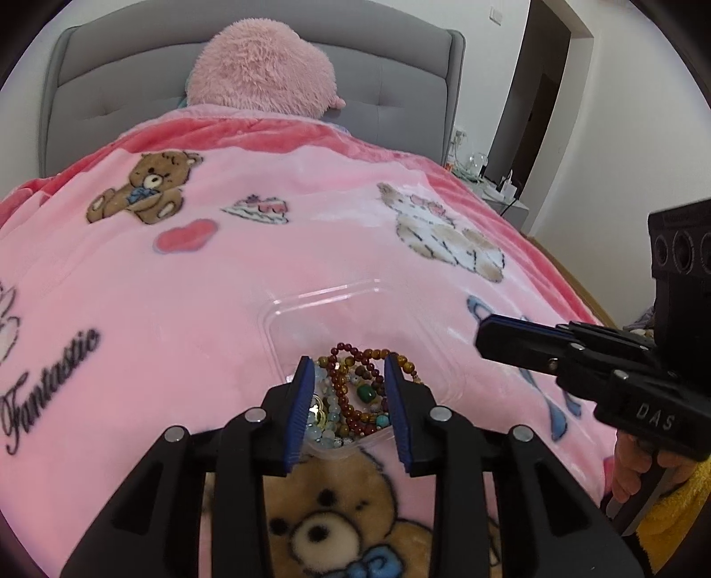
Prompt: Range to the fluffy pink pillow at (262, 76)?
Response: Approximately 47.0 centimeters.

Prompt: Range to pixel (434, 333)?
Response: Approximately 24.9 centimeters.

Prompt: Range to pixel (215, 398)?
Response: Approximately 16.7 centimeters.

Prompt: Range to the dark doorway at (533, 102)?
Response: Approximately 248.7 centimeters.

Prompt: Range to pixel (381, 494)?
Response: Approximately 14.4 centimeters.

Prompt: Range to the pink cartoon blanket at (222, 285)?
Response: Approximately 23.7 centimeters.

